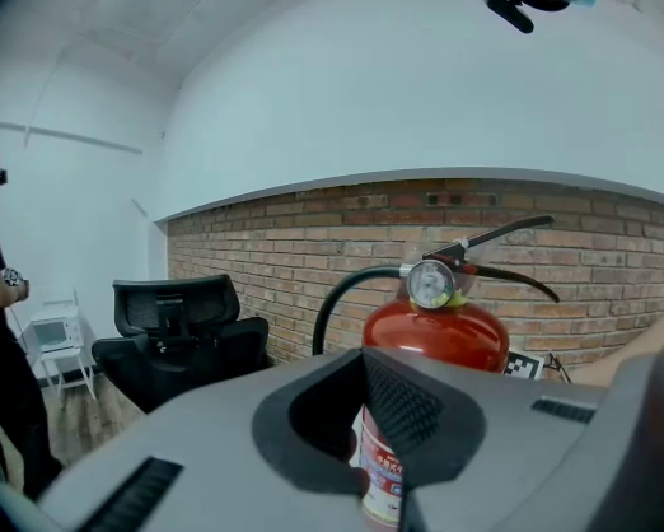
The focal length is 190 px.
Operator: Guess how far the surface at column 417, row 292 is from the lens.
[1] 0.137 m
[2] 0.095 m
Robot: [1]
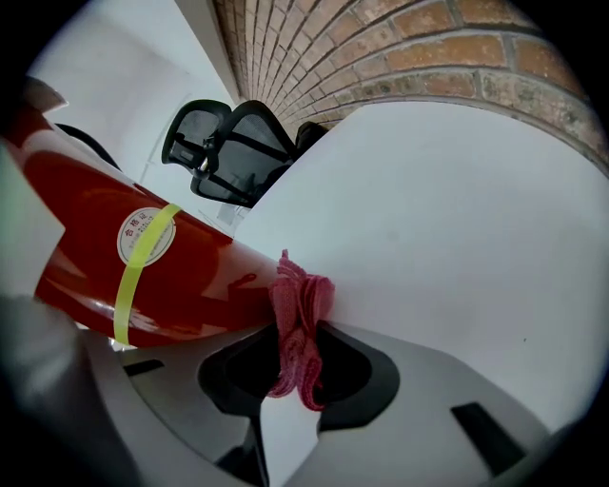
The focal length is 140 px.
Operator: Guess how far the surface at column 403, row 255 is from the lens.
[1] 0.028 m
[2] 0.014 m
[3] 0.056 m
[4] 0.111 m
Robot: [4]
